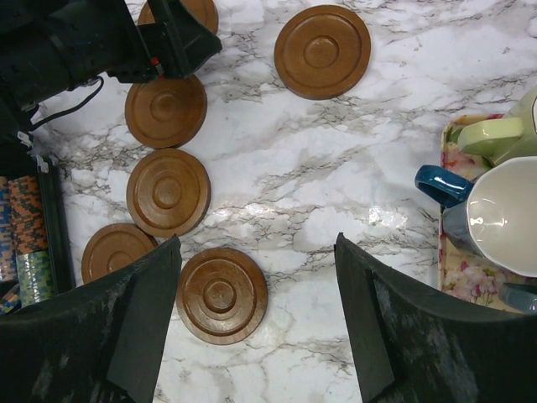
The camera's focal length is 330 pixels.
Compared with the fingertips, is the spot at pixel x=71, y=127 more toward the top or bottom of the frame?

The spot at pixel x=71, y=127 is closer to the top edge than the fingertips.

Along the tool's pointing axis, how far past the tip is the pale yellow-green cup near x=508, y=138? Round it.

Roughly 0.11 m ahead of the tips.

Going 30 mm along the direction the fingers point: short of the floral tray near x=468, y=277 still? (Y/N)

Y

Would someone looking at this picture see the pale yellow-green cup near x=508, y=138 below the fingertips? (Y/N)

N.

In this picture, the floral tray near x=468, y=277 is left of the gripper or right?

Right for the floral tray near x=468, y=277.

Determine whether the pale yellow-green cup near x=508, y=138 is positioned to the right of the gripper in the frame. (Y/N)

Y

